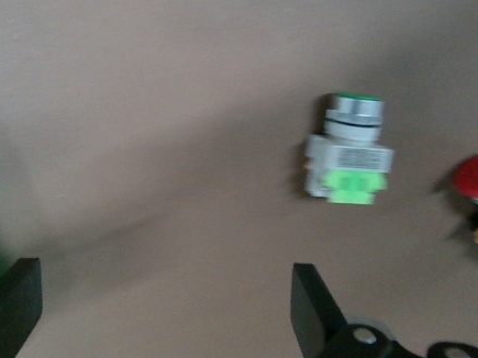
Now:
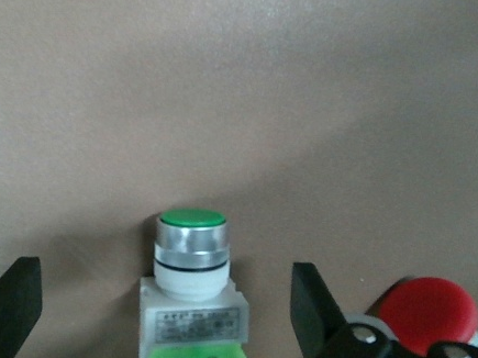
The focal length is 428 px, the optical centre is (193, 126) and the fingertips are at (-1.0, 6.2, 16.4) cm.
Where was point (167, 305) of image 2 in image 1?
[340, 145]
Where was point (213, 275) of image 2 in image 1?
[370, 130]
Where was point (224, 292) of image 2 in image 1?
[375, 142]
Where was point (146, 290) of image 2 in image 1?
[320, 139]
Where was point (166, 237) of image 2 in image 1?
[340, 104]
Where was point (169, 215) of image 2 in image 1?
[338, 93]
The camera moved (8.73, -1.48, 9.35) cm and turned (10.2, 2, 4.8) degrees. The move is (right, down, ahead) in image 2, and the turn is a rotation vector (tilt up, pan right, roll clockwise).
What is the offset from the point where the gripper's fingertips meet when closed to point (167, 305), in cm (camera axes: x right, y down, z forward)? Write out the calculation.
In image 1: (340, 145)
Lens distortion: small
Without the rotation = (340, 145) rotated by (-10.2, -2, -4.8) degrees = (331, 210)
Parallax in x = 331 - 167 = 164 px
Pixels from centre = 331 - 193 = 138 px
Depth = (focal length × move right - pixels from centre × move ahead) / parallax = (428 × 8.73 - 138 × 9.35) / 164 = (3736.44 - 1290.3) / 164 = 2446.14 / 164 = 14.9 cm
Right of the camera = (x - centre x) × depth / focal length = (167 - 193) × 14.9 / 428 = -0.9 cm
Down from the camera = (y - centre y) × depth / focal length = (305 - 126) × 14.9 / 428 = 6.2 cm
From the fingertips = (right, down, depth) - fingertips = (-0.9, 6.2, 14.9) - (-1.0, 6.2, 16.4) = (0.1, 0.0, -1.5) cm
Between the fingers? yes
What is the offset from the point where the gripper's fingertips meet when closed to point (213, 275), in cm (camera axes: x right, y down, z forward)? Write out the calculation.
In image 1: (370, 130)
Lens distortion: small
Without the rotation = (370, 130) rotated by (-10.2, -2, -4.8) degrees = (358, 192)
Parallax in x = 358 - 213 = 145 px
Pixels from centre = 358 - 193 = 165 px
Depth = (focal length × move right - pixels from centre × move ahead) / parallax = (428 × 8.73 - 165 × 9.35) / 145 = (3736.44 - 1542.75) / 145 = 2193.69 / 145 = 15.1 cm
Right of the camera = (x - centre x) × depth / focal length = (213 - 193) × 15.1 / 428 = 0.7 cm
Down from the camera = (y - centre y) × depth / focal length = (275 - 126) × 15.1 / 428 = 5.3 cm
From the fingertips = (right, down, depth) - fingertips = (0.7, 5.3, 15.1) - (-1.0, 6.2, 16.4) = (1.7, -0.9, -1.3) cm
Between the fingers? yes
